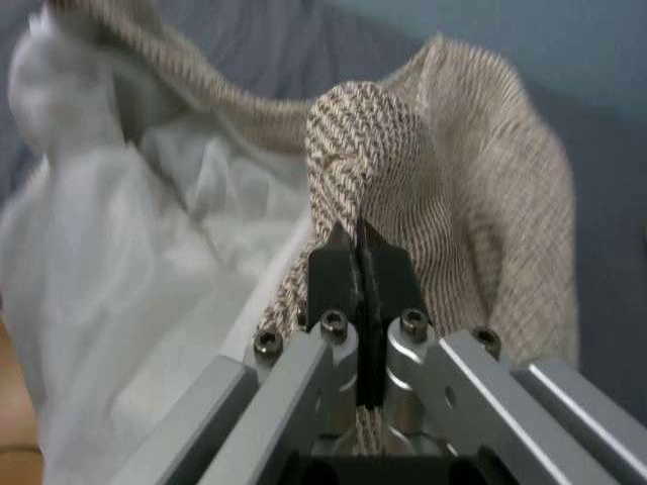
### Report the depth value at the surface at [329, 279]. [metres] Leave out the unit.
0.11

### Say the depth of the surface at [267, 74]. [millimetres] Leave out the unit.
456

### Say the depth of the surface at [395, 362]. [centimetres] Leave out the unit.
9

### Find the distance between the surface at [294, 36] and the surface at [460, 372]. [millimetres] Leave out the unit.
504

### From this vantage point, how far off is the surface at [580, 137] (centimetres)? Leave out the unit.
37

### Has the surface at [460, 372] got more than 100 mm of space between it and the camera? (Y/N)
N

